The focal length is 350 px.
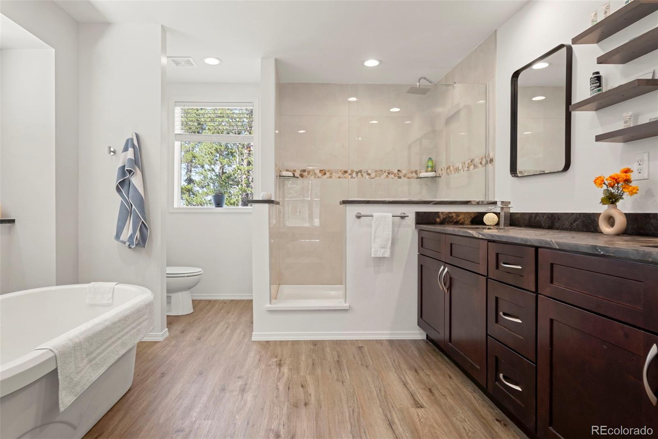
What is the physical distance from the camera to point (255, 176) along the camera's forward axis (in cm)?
394

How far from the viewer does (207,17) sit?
98.6 inches

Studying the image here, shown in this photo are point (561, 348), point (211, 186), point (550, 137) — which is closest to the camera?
point (561, 348)

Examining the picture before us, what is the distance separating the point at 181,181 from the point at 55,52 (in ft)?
5.83

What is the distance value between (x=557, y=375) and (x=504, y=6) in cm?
232

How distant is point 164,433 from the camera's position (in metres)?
1.50

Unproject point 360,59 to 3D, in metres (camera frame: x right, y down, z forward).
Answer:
(0.29, -1.47, 3.19)

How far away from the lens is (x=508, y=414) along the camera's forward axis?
1.61m

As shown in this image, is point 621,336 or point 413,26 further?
point 413,26

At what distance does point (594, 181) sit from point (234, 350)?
2355 millimetres

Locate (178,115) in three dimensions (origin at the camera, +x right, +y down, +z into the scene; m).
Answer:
(-1.71, -1.19, 3.95)

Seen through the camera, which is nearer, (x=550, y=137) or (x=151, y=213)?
(x=550, y=137)

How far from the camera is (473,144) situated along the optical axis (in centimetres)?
297

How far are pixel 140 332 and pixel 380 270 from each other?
5.39 feet

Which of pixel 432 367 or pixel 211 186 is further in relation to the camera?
pixel 211 186

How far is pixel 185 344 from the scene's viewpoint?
2.56m

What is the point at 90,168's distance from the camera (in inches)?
103

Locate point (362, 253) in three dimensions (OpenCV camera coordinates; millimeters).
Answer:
(255, 258, 2676)

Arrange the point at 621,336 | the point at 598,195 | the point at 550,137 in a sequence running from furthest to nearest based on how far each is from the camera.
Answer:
the point at 550,137, the point at 598,195, the point at 621,336

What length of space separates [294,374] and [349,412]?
501 mm

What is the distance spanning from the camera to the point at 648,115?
1.49 meters

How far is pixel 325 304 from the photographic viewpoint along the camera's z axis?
2689mm

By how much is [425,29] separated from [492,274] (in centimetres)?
197
